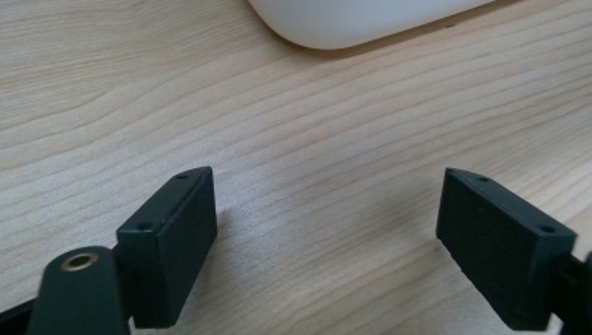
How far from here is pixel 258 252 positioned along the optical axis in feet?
0.34

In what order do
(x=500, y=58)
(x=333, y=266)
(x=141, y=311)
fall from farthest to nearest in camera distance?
(x=500, y=58)
(x=333, y=266)
(x=141, y=311)

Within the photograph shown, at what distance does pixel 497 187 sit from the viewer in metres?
0.08

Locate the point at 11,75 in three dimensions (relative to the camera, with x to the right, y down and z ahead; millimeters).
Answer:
(-115, -37, 132)

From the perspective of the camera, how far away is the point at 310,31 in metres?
0.12

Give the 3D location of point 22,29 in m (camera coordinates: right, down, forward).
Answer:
(-0.120, -0.061, 0.144)

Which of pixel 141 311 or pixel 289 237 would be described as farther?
pixel 289 237

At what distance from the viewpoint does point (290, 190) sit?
0.373 feet

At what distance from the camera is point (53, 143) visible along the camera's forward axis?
119 mm

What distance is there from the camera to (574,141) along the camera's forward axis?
0.418ft

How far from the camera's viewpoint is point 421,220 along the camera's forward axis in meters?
0.11

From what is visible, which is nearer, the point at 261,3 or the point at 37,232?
the point at 37,232

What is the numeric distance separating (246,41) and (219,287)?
10.3 cm

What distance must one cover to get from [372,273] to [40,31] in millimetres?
170

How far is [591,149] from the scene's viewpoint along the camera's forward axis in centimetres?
12.6

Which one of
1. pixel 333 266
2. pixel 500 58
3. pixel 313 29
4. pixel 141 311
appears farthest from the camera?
pixel 500 58

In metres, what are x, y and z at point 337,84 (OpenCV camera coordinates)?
(0.017, -0.034, 0.136)

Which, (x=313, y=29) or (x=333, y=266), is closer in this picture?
(x=333, y=266)

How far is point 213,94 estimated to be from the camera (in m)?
0.13

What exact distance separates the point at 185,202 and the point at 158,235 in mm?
13

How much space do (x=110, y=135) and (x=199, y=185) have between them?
0.06 meters

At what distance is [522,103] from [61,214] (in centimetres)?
17.8

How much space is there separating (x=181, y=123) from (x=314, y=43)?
6.0 cm
